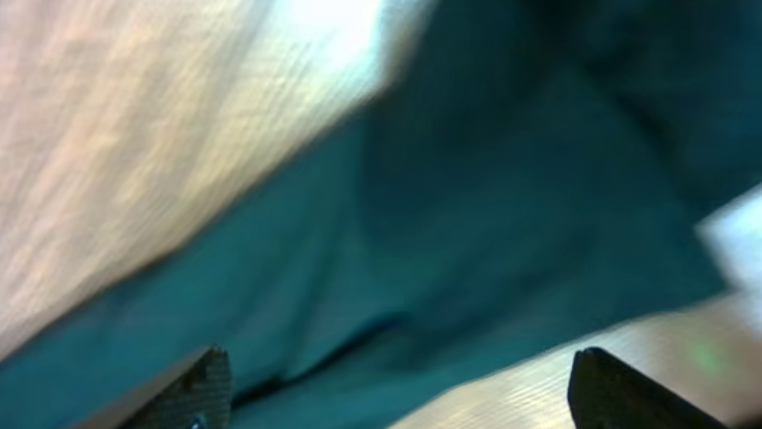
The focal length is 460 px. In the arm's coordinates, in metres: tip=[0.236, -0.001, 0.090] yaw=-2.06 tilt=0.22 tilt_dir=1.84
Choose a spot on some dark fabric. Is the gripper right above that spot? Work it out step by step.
Dark fabric: pixel (628, 75)
Where the gripper would land: (441, 154)
Offset right in the image ≈ 0.060 m
Offset up in the image ≈ 0.034 m
Image right, in the arm's axes = (cos(yaw), sin(yaw)) = (cos(-2.06), sin(-2.06)) = (-0.470, -0.883)
Image up, in the arm's axes = (-sin(yaw), cos(yaw)) = (0.883, -0.470)
Move = offset right · image right + offset up · image up = 0.060 · (-0.470, -0.883) + 0.034 · (0.883, -0.470) = (0.002, -0.069) m
Goal = tip + move = (0.236, -0.001) + (0.002, -0.069) = (0.238, -0.070) m
Distance to move = √(0.002² + (-0.069)²) = 0.069 m
Lined up (within 0.02 m)? 0.069 ≥ 0.02, so no
